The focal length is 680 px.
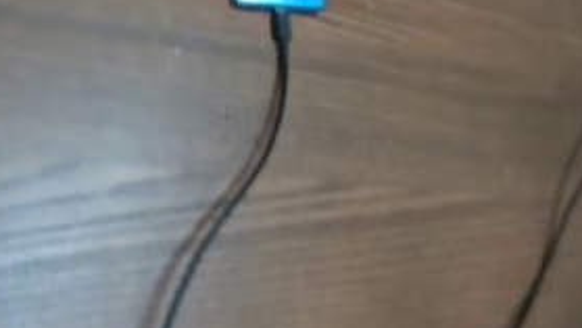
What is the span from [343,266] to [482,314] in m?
0.12

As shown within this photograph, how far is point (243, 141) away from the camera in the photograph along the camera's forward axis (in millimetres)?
451

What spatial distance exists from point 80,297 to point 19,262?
0.127 feet

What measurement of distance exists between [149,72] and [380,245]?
199mm

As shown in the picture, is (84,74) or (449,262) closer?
(84,74)

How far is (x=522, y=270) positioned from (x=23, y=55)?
39.7cm

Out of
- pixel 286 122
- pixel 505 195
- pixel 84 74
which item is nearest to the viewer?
pixel 84 74

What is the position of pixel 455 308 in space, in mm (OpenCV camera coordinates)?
(118, 103, 504)

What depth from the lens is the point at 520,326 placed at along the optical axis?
1.733 feet

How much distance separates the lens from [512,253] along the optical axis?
540mm

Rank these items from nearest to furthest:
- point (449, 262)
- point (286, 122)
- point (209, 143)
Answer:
1. point (209, 143)
2. point (286, 122)
3. point (449, 262)

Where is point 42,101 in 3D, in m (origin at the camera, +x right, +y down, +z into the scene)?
(-0.147, -0.037, 0.395)

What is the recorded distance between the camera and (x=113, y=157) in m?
0.41

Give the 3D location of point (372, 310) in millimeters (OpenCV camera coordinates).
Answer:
(54, 97, 470)

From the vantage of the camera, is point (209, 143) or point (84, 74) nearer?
point (84, 74)

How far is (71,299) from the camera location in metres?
0.38

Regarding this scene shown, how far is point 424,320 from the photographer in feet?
1.60

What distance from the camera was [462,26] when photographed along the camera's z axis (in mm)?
570

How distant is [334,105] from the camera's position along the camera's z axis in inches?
19.33

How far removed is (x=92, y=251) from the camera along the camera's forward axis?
0.39 meters

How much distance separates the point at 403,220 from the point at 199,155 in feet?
0.53

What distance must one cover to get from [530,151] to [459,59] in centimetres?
9.9
